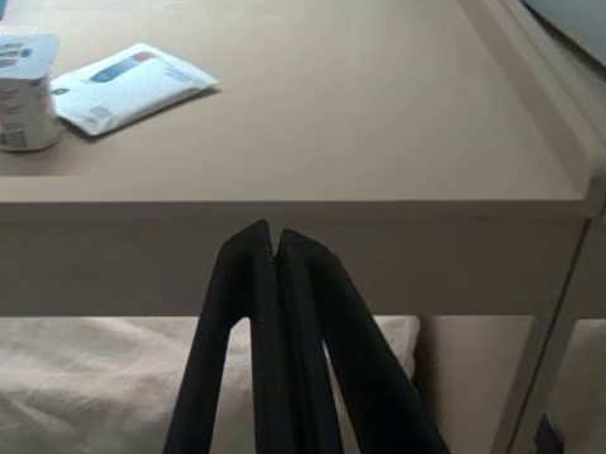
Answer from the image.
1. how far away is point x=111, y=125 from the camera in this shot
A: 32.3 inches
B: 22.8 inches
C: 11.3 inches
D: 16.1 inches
B
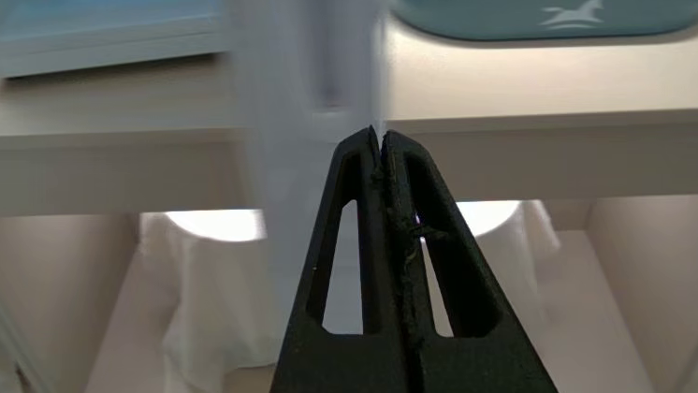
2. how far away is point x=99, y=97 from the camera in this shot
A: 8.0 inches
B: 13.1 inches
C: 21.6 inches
C
